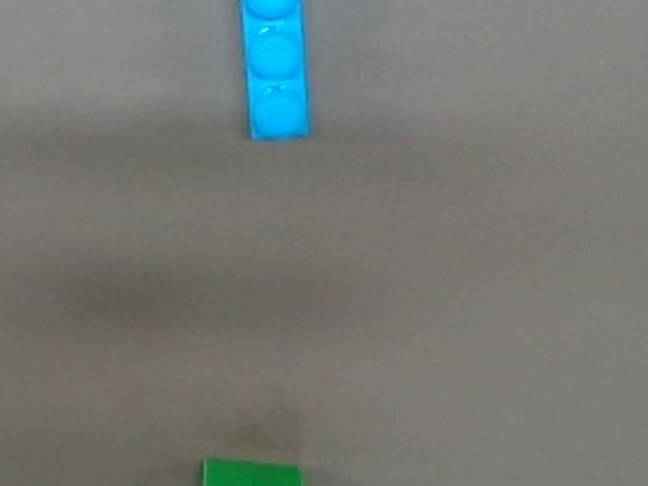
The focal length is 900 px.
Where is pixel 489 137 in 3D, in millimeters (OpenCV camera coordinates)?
(96, -63, 541)

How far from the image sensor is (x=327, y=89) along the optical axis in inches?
20.43

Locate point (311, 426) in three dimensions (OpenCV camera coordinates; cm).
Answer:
(-1.0, 11.6, 58.4)

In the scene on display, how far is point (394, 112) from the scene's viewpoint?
52.8cm

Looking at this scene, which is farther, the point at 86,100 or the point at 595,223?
the point at 595,223

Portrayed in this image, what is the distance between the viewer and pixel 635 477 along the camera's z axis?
0.626 m

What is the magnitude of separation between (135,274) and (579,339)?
280 millimetres

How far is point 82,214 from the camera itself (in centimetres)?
52.2

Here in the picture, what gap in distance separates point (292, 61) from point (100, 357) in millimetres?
225

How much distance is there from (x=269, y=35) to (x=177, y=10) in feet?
0.237

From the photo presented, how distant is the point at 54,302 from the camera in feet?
1.760

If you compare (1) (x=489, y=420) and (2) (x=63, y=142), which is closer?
(2) (x=63, y=142)

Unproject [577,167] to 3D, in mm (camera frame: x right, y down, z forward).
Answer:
(150, -46, 554)

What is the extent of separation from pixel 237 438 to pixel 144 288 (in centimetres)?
11.7

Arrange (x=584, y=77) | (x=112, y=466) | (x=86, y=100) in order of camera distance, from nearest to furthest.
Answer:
(x=86, y=100) < (x=584, y=77) < (x=112, y=466)

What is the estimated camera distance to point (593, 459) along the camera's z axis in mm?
617

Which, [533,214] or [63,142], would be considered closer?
[63,142]

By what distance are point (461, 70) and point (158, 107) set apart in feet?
0.581

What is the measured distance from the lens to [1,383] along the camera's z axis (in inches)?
21.58

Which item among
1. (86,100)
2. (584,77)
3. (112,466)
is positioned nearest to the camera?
(86,100)

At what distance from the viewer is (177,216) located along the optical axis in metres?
0.530

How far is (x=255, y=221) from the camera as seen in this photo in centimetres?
53.8

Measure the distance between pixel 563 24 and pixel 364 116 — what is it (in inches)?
4.93
